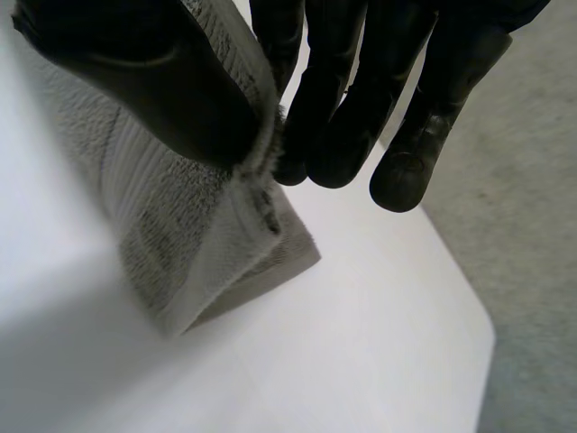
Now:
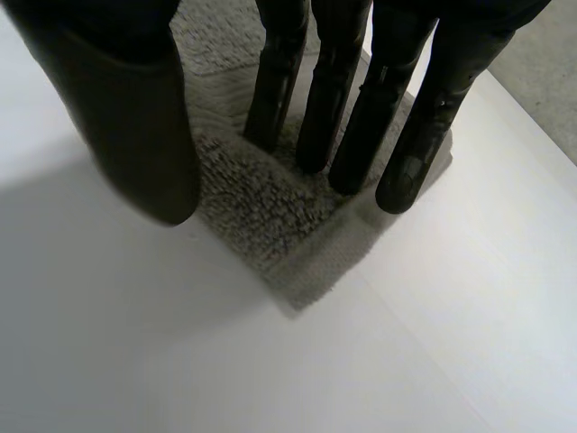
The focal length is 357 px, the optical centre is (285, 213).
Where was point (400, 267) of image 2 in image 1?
[250, 326]
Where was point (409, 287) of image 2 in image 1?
[252, 339]
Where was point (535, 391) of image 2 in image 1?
[321, 413]
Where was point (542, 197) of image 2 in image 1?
[398, 289]
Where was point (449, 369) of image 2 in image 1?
[262, 389]
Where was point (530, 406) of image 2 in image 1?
[312, 420]
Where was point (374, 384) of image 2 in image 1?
[210, 387]
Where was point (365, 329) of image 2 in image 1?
[214, 358]
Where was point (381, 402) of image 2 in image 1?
[211, 397]
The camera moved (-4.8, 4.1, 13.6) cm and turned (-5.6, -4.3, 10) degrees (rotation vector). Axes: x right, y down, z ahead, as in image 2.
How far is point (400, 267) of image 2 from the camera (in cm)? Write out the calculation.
Match in image 1: (250, 326)
Lens distortion: small
With the camera's turn undone = (250, 326) rotated by (5.6, 4.3, -10) degrees = (294, 290)
Shift in x = 294 − 400 = -106 px
Pixels from centre = 294 − 285 = 9 px
Depth = (focal length × move right − pixels from centre × move ahead) / shift = (357 × (-4.8) − 9 × 13.6) / (-106) = (-1713.6 − 122.4) / (-106) = -1836 / (-106) = 17.3 cm
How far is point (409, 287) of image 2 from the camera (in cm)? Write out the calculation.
Match in image 1: (252, 339)
Lens distortion: small
With the camera's turn undone = (252, 339) rotated by (5.6, 4.3, -10) degrees = (298, 302)
Shift in x = 298 − 409 = -111 px
Pixels from centre = 298 − 285 = 13 px
Depth = (focal length × move right − pixels from centre × move ahead) / shift = (357 × (-4.8) − 13 × 13.6) / (-111) = (-1713.6 − 176.8) / (-111) = -1890.4 / (-111) = 17.0 cm
